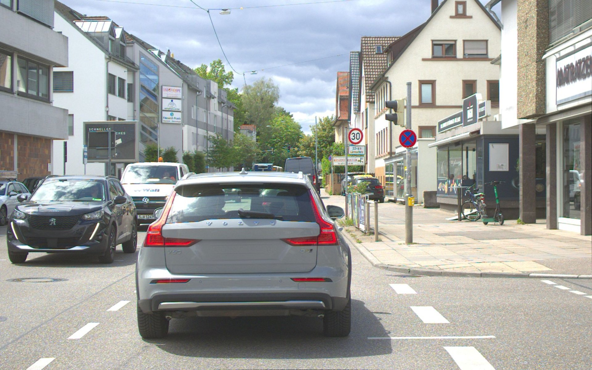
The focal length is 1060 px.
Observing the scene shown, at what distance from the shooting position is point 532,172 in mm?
30328

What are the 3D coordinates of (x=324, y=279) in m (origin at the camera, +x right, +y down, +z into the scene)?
(0.23, 0.76, 8.26)

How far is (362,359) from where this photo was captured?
825 centimetres

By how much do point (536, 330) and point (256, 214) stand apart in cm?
282

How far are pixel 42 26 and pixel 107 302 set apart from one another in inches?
1490

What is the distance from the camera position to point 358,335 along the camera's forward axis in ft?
29.9

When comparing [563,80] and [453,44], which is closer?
[563,80]

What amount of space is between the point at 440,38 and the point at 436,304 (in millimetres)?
55465

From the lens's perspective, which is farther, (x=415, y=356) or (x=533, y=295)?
(x=533, y=295)

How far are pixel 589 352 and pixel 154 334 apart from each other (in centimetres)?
355

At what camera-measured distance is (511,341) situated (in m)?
9.09

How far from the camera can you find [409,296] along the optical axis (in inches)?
512

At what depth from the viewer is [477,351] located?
856 centimetres

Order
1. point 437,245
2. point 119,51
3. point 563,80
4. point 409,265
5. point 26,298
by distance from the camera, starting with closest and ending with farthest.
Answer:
point 26,298 < point 409,265 < point 437,245 < point 563,80 < point 119,51

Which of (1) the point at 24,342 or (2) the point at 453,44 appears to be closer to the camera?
(1) the point at 24,342

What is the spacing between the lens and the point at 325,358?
843 cm

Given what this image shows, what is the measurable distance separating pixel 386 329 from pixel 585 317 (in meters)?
2.20

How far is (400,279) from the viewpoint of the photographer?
1577 cm

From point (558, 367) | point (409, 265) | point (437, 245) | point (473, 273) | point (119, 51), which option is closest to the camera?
point (558, 367)

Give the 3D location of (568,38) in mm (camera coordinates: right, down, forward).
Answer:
(6576, -3405, 25294)

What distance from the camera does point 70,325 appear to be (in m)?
10.3

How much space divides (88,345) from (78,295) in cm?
400

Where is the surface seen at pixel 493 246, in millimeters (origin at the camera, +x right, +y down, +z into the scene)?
(3993, 1308, 21196)
